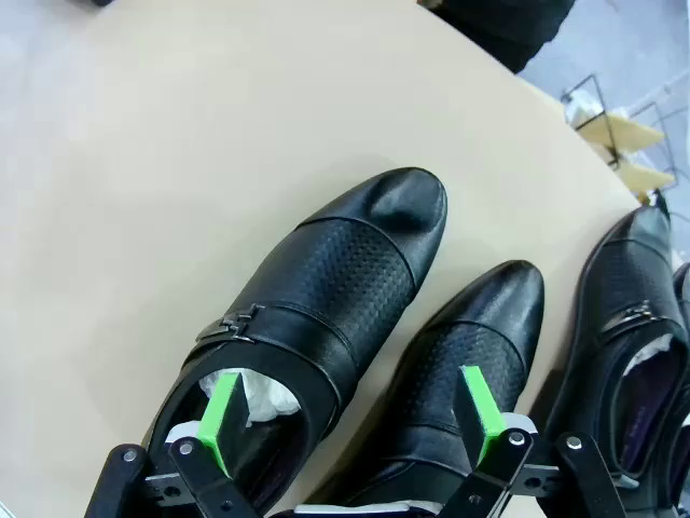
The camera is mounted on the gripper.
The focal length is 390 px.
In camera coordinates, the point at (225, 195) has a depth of 10.3 inches.
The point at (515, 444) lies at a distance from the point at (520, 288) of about 7.0 inches.
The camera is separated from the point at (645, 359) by 8.9 inches.
